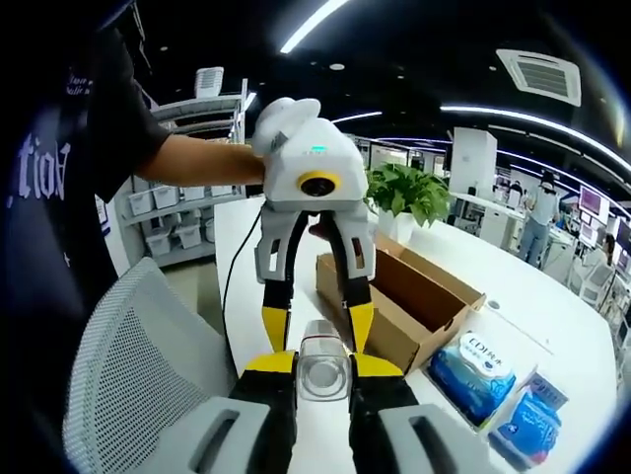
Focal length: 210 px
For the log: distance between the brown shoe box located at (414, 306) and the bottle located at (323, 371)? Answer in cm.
Approx. 37.6 cm
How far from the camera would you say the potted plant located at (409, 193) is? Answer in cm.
Approx. 65.6 cm
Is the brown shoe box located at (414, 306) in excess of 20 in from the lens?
No
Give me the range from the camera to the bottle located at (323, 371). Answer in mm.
Approx. 92 mm
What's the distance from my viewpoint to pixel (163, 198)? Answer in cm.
Approx. 162.6 cm
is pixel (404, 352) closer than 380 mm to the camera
Yes
